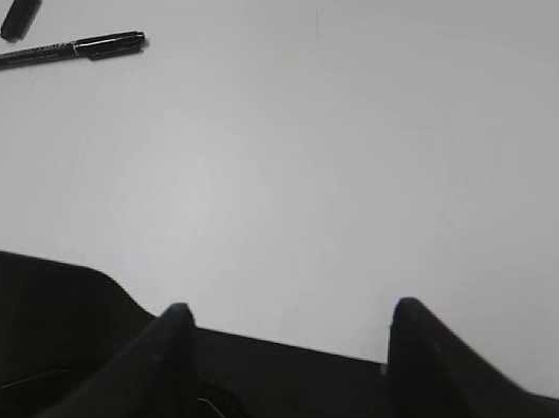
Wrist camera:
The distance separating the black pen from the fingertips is thirty-three centimetres.
